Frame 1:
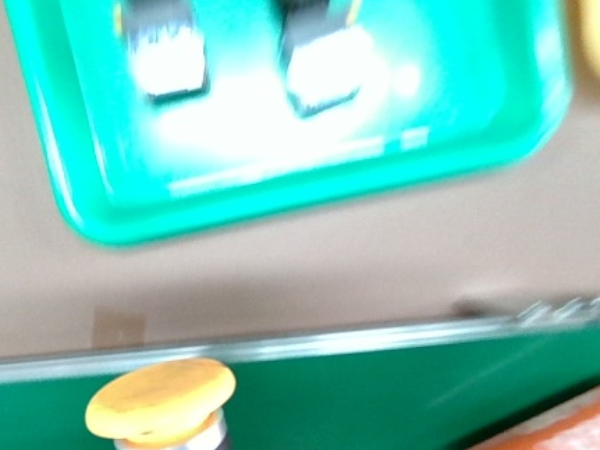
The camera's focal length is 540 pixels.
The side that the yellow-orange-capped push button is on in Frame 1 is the left.
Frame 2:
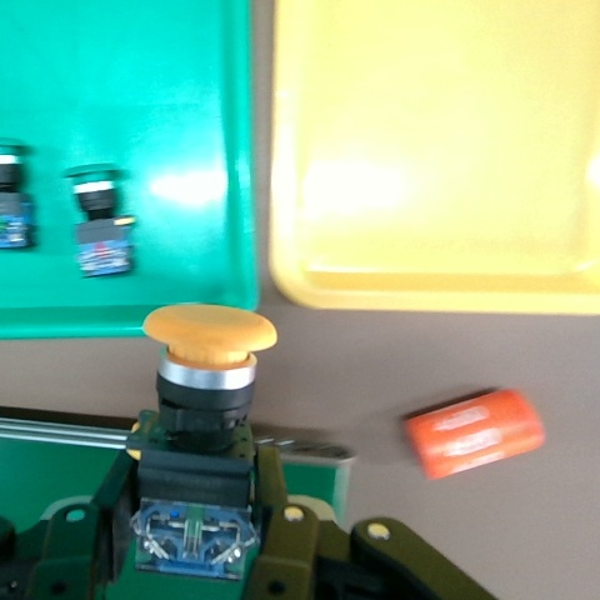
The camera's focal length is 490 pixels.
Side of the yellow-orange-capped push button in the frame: left.
